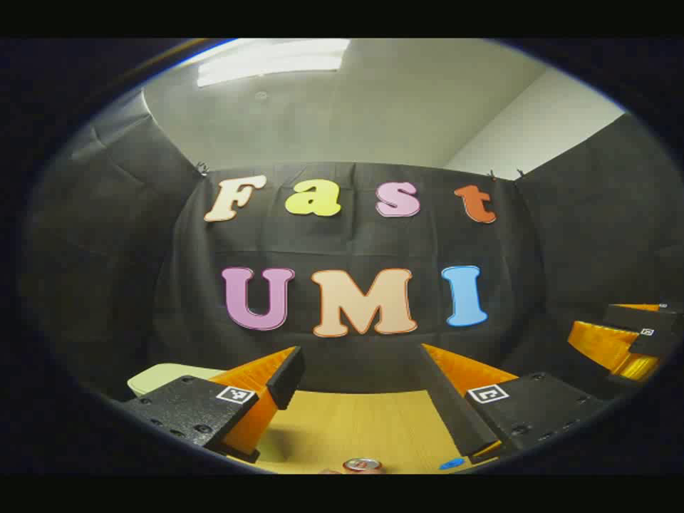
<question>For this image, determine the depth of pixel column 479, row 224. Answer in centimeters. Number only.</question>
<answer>78</answer>
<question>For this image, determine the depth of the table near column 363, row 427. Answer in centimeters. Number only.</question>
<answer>49</answer>
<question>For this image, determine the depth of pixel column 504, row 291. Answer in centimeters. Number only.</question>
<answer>65</answer>
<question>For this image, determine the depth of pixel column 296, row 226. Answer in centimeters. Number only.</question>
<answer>87</answer>
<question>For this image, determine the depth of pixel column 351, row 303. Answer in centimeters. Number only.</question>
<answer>72</answer>
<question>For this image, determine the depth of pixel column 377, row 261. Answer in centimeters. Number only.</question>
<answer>78</answer>
